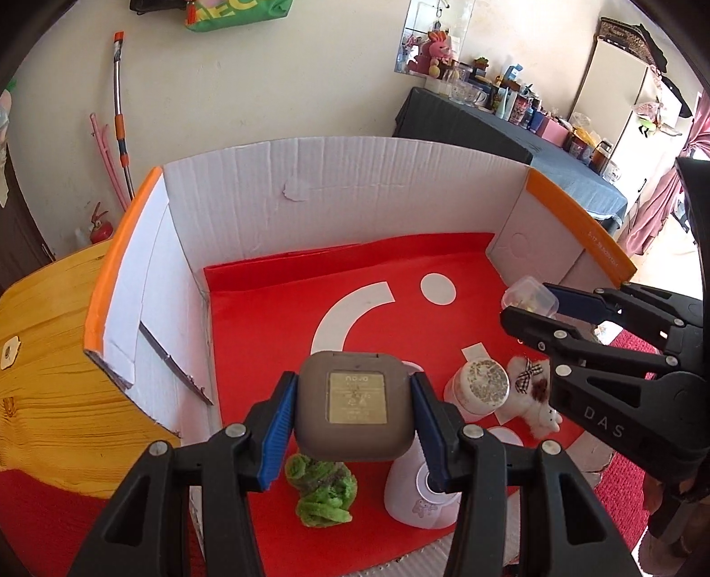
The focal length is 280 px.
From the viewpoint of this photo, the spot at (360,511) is 11.1 centimetres away.
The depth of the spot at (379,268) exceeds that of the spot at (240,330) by 5.1 centimetres.
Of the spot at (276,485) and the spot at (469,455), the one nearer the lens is the spot at (469,455).
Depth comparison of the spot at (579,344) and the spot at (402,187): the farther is the spot at (402,187).
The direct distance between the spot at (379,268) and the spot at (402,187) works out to 6.9 centimetres.
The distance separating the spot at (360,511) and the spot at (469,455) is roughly 8.8 centimetres.
